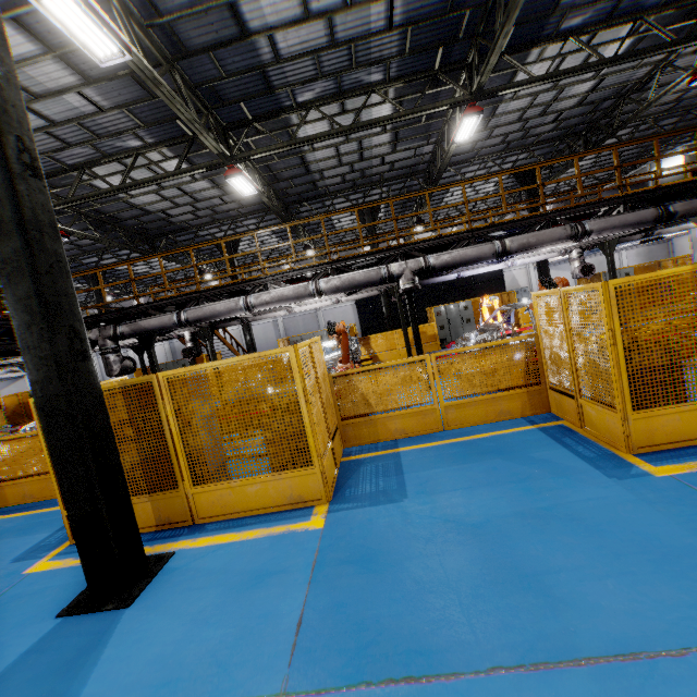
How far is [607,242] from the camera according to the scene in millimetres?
12984

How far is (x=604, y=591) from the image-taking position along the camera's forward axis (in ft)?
8.73

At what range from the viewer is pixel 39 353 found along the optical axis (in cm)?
360

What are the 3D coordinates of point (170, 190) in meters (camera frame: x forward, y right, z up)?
(14.36, -7.34, 6.53)

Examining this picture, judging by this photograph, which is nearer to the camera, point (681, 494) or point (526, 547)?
point (526, 547)

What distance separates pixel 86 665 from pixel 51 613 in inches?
48.3

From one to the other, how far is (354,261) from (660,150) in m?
26.2

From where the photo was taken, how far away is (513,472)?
466cm

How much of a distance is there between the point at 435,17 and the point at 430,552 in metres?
11.2

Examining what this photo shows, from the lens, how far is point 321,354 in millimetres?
6645

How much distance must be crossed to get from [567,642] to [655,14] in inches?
598

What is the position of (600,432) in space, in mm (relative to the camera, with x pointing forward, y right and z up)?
(5055, 3657, -1224)

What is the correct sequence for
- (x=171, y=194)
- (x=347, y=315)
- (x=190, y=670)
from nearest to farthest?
1. (x=190, y=670)
2. (x=171, y=194)
3. (x=347, y=315)

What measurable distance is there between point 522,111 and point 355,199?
8933 millimetres

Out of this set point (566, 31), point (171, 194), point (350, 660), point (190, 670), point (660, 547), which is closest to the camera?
point (350, 660)

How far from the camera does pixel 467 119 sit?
1058cm

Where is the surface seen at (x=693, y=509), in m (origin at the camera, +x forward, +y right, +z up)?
(3.32, 3.29, -1.53)

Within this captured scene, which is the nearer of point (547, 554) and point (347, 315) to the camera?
point (547, 554)

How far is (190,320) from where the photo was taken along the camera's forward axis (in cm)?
991

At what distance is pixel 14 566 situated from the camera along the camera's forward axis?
4895mm

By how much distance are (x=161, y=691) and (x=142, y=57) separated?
9500mm

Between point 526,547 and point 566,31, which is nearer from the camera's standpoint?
point 526,547

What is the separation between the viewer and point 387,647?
2.58m
